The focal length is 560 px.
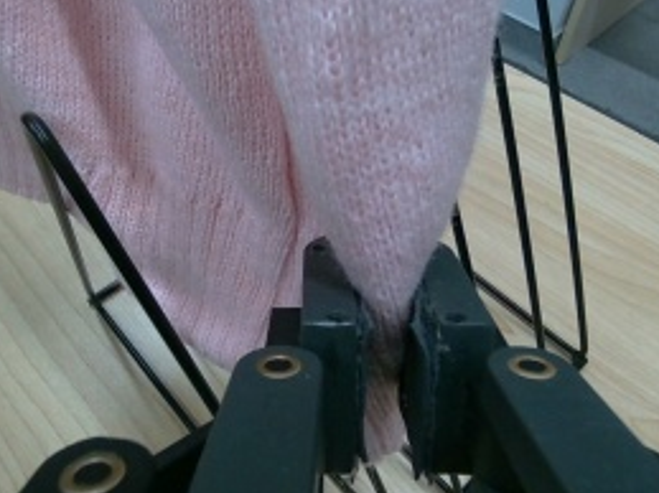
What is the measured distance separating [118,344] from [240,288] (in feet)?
0.488

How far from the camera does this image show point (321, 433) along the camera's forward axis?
6.5 cm

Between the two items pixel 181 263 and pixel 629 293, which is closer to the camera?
pixel 181 263

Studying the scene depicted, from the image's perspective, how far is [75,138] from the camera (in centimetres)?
14.2

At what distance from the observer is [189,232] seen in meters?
0.148

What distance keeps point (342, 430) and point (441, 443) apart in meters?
0.015

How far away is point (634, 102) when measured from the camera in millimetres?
1297

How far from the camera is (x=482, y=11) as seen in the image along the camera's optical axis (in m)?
0.072

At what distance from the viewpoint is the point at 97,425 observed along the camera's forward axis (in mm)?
245

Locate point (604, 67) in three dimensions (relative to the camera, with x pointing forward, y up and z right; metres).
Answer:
(1.380, 0.451, 0.689)

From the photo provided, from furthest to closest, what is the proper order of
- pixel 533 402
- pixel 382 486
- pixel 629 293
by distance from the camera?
pixel 629 293
pixel 382 486
pixel 533 402

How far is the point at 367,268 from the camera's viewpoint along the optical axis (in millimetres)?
86

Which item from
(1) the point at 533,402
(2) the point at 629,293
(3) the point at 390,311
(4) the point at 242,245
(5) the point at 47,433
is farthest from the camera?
(2) the point at 629,293

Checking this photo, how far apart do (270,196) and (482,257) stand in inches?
7.99

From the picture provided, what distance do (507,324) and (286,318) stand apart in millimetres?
213

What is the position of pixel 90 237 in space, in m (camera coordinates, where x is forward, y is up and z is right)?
(0.308, 0.005, -0.134)

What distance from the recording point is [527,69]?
1359 mm

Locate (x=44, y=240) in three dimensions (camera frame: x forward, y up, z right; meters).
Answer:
(0.307, 0.004, -0.159)

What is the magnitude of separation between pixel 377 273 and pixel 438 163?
0.063 feet

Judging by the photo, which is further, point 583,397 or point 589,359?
point 589,359

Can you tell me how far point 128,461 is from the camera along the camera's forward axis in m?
0.058

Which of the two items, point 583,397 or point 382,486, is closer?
point 583,397

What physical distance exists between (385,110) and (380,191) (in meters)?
0.012
